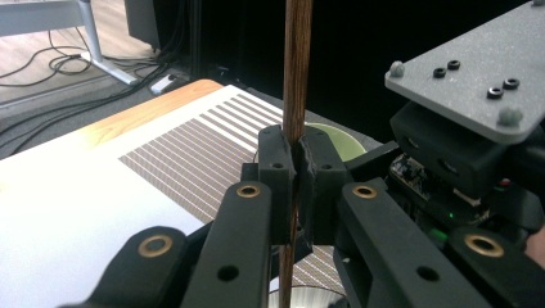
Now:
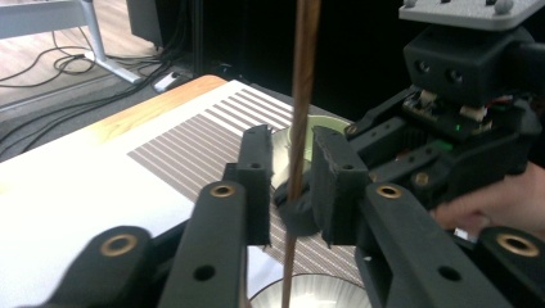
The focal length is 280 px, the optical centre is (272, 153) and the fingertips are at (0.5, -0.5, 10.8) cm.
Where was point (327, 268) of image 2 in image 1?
[319, 280]
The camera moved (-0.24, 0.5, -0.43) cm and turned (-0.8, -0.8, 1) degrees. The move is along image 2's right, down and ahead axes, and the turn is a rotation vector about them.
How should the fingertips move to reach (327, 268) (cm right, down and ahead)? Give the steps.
Match in image 1: (319, 280)
Lens distortion: small
With the camera's turn undone = (319, 280) rotated by (0.8, 0.8, -1) degrees = (325, 275)
Shift in y = 275 - 268 = 7 px, too small to triangulate
Estimated depth ≈ 31.9 cm
Right of the camera = (x - centre x) * depth / focal length = (327 - 272) * 31.9 / 280 = 6.3 cm
Down from the camera = (y - centre y) * depth / focal length = (268 - 153) * 31.9 / 280 = 13.1 cm
Offset = (right, down, depth) - fingertips = (6.3, 13.1, 31.9) - (0.5, -0.5, 10.8) = (5.8, 13.6, 21.1) cm
Between the fingers? no
